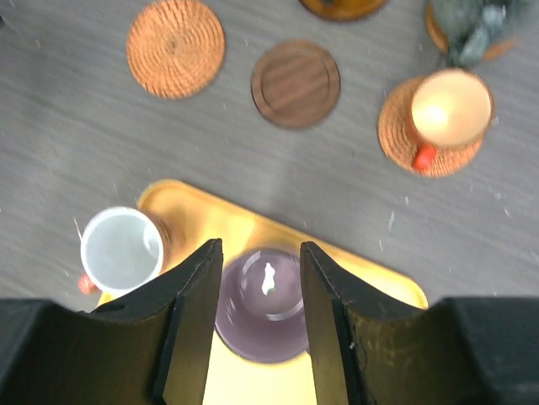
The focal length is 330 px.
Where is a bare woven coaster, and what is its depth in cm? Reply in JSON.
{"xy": [177, 35], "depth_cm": 34.5}
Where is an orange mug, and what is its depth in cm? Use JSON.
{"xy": [451, 105], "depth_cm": 26.8}
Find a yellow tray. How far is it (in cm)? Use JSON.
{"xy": [238, 381], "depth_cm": 34.1}
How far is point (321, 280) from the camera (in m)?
0.09
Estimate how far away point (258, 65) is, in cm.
33.6
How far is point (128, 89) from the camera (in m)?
0.35
